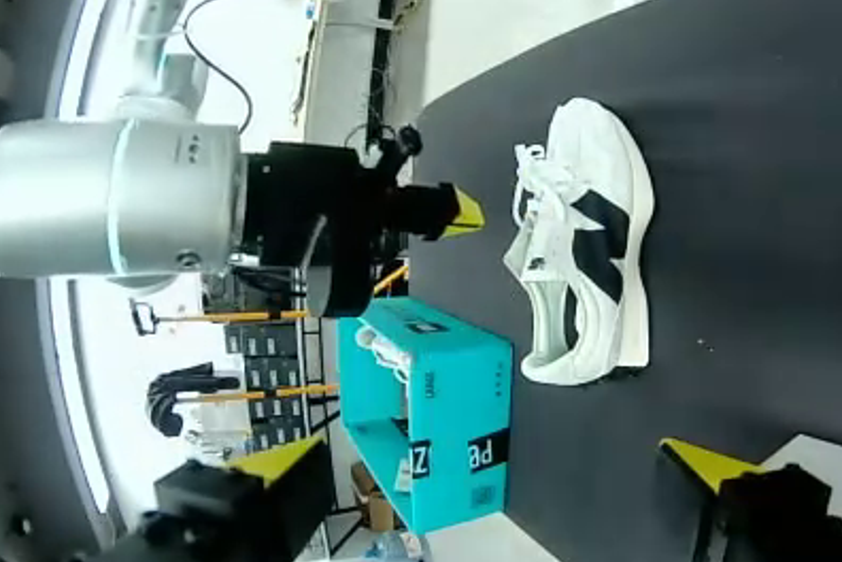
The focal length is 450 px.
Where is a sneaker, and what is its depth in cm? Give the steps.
Position in the image: (583, 194)
Opposite edges: (516, 239), (641, 244)
Apparent size = sqrt((641 - 516)**2 + (244 - 239)**2) = 125 px
Physical size ~ 12.2 cm
Depth = focal length * physical size / apparent size = 450 * 12.2 / 125 = 43.9 cm
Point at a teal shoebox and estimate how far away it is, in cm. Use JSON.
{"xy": [430, 428], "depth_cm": 57.0}
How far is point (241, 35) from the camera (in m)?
2.595
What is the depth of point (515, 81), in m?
0.592
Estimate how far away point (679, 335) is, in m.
0.393
